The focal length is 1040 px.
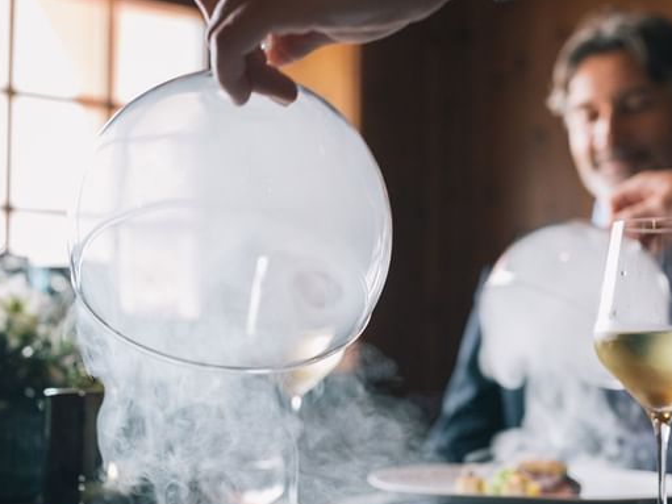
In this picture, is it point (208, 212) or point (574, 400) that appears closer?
point (208, 212)

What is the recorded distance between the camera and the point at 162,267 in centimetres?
82

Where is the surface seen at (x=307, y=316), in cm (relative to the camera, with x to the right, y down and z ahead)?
(-2, 5, 85)

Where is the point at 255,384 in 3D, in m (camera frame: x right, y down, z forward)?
(-0.09, 0.16, 1.22)

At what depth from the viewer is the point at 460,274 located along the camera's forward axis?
4.42 m

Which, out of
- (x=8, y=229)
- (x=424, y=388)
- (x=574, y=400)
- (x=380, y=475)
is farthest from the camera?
(x=424, y=388)

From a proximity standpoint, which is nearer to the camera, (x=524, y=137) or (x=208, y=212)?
(x=208, y=212)

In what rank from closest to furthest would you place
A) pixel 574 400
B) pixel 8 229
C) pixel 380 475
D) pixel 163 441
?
1. pixel 163 441
2. pixel 380 475
3. pixel 574 400
4. pixel 8 229

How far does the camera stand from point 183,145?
817mm

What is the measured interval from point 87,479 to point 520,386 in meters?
1.42

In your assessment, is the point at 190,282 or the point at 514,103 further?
the point at 514,103

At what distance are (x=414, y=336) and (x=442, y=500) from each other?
3.06m

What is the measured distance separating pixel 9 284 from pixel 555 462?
0.71m

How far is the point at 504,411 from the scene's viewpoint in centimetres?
261

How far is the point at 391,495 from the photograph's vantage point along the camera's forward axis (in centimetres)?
133

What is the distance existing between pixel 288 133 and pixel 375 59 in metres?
3.26

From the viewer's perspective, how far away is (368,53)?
4020mm

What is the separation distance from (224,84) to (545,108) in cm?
361

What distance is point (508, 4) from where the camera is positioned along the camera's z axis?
4.43m

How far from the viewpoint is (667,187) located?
1.51 m

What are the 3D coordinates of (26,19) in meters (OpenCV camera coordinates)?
(-0.93, -0.70, 3.11)

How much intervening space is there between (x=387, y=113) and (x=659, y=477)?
11.0ft

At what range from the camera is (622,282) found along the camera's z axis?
0.92 m
